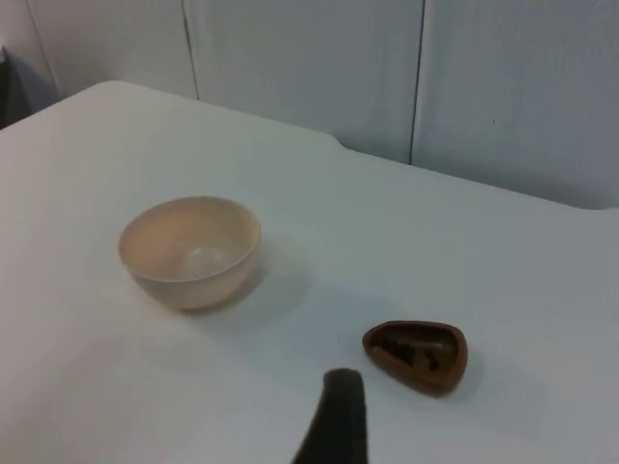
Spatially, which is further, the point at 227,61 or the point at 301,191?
the point at 227,61

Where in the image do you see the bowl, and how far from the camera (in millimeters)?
(191, 249), 669 millimeters

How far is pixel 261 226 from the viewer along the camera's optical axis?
2.382 feet

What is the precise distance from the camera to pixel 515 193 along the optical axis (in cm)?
77.0

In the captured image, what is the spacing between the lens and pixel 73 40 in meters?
1.095

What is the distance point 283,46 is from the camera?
0.858 metres

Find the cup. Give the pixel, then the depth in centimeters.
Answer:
(416, 355), 54.2 centimeters

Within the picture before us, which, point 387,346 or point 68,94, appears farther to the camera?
point 68,94

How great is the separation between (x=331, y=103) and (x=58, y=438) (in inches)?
22.98

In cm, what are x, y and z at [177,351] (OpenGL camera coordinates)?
(-12.6, -9.9, -56.7)

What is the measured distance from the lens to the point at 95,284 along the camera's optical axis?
0.647 metres

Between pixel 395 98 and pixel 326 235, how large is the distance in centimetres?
23.8

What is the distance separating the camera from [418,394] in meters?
0.520

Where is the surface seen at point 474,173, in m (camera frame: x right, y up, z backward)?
(0.229, 0.104, -0.817)

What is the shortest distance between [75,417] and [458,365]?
333 mm

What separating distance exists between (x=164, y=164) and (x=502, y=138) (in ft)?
1.526

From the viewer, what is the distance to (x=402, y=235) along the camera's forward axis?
0.705 m

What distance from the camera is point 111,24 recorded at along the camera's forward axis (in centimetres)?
101.9

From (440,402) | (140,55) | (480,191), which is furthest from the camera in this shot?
(140,55)
